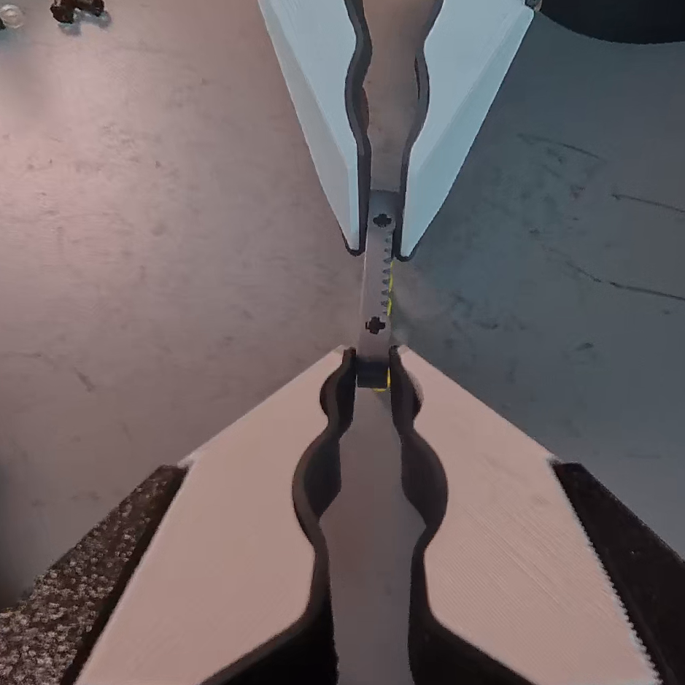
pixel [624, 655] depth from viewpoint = 2.4 inches
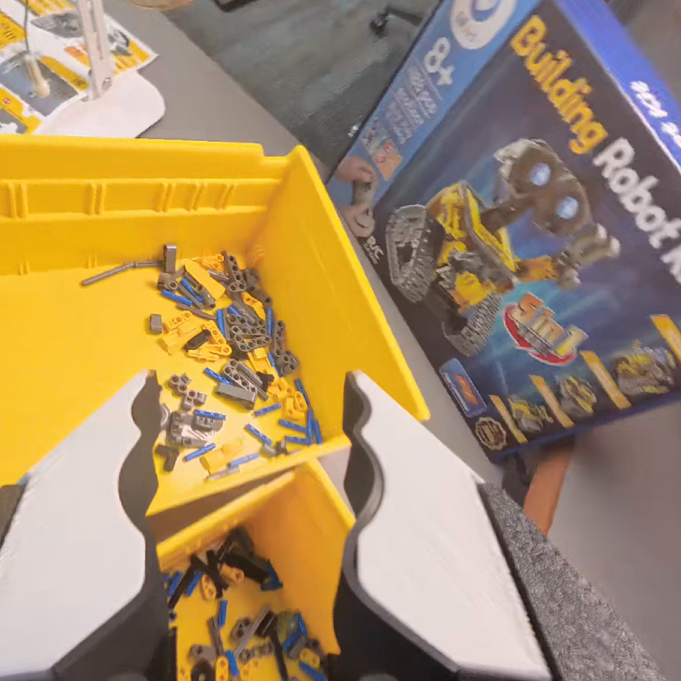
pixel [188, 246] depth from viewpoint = 15.0 inches
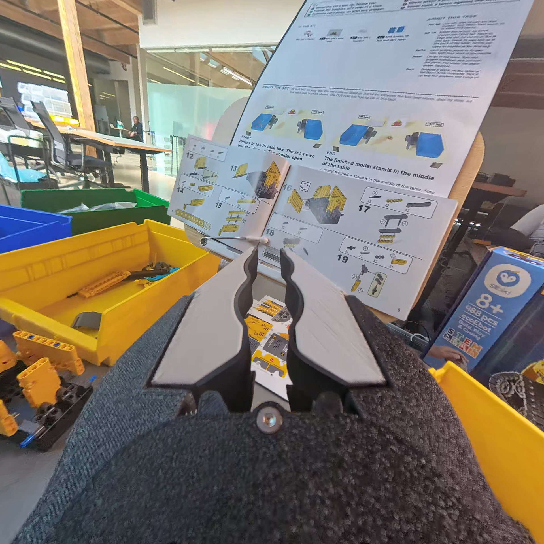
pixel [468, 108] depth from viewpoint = 9.0 inches
